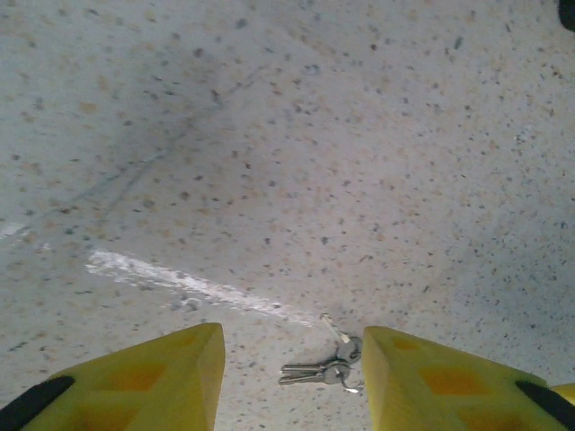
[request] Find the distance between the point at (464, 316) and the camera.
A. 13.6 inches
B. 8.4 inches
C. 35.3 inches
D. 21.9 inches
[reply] B. 8.4 inches
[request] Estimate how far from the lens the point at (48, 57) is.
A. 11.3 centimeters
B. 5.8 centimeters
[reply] A. 11.3 centimeters
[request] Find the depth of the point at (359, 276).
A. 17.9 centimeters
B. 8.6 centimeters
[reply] A. 17.9 centimeters
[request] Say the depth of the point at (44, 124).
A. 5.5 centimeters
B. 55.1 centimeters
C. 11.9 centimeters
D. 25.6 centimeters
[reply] C. 11.9 centimeters
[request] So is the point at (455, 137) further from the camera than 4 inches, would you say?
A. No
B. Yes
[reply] B. Yes
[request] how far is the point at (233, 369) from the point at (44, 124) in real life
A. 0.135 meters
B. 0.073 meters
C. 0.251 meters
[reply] A. 0.135 meters
